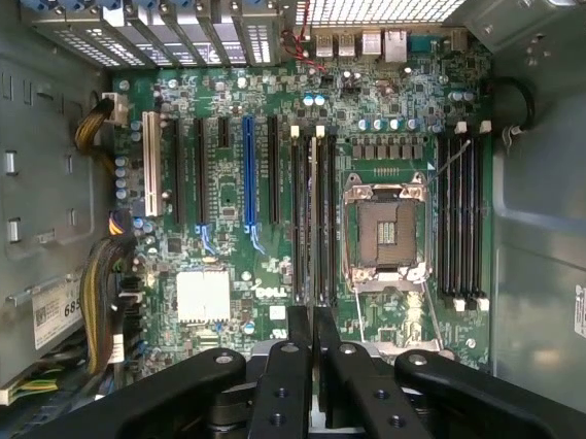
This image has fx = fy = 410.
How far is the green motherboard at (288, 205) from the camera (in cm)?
35.1
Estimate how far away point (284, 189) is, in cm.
34.6
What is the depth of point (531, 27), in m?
0.238
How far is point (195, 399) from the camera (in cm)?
8.9
